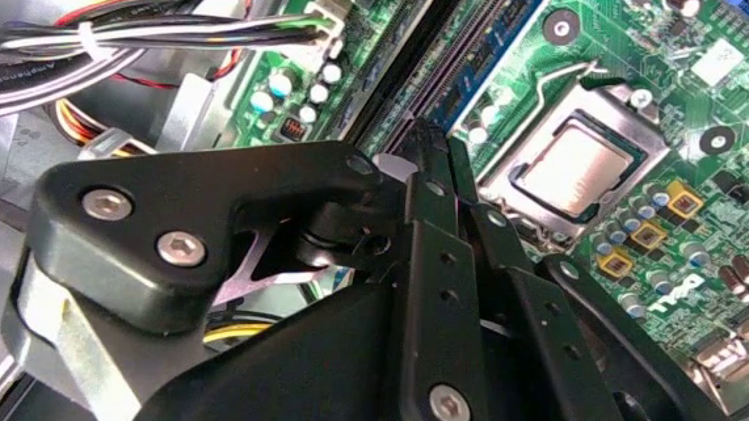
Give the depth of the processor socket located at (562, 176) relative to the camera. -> 0.194 metres
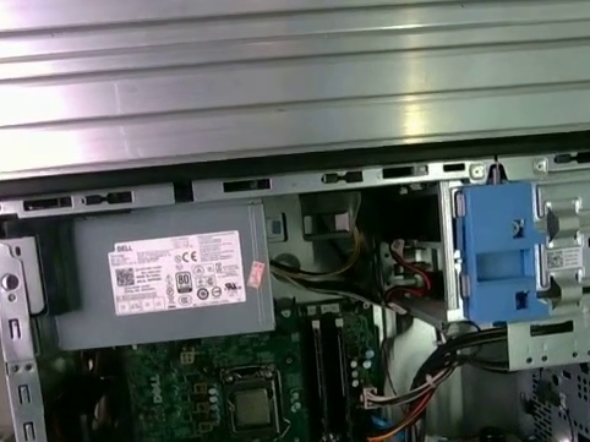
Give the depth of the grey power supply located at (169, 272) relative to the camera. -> 0.287 metres
